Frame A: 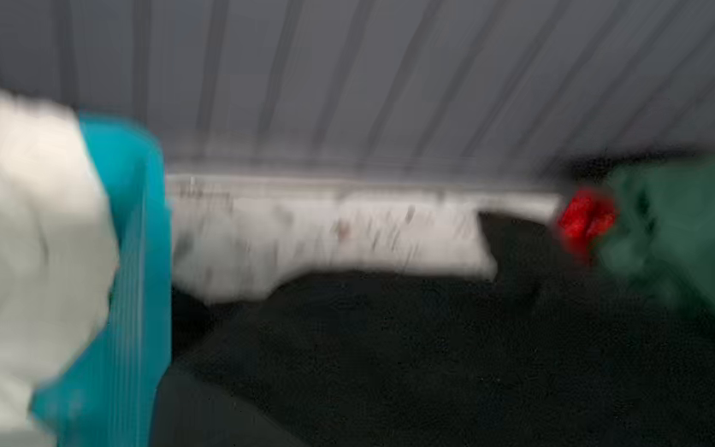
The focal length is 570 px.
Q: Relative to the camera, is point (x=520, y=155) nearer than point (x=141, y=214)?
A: No.
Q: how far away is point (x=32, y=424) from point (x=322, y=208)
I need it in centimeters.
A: 30.3 cm.
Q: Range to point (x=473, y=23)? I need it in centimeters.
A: 51.8 cm.
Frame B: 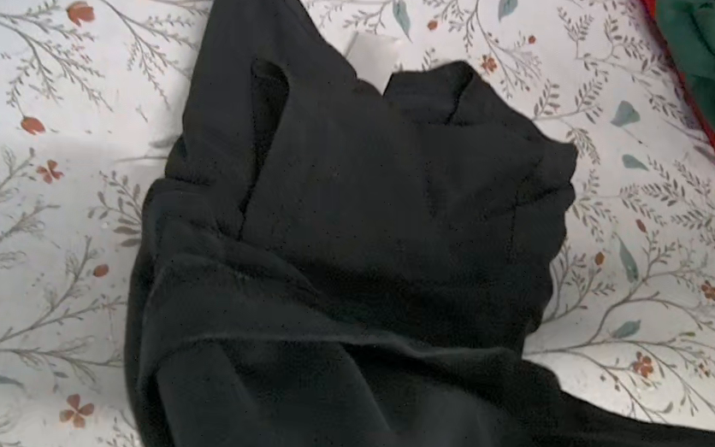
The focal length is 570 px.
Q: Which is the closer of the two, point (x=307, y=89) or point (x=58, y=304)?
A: Point (x=58, y=304).
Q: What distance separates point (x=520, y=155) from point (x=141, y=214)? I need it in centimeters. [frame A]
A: 44.5 cm.
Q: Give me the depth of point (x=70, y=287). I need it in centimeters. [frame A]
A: 40.7 cm.
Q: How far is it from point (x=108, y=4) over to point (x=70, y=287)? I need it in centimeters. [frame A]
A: 19.6 cm.
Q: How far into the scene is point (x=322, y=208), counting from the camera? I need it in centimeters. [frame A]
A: 54.8 cm.
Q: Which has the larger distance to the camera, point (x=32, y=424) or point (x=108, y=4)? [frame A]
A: Point (x=108, y=4).
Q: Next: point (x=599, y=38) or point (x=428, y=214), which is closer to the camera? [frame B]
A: Point (x=428, y=214).
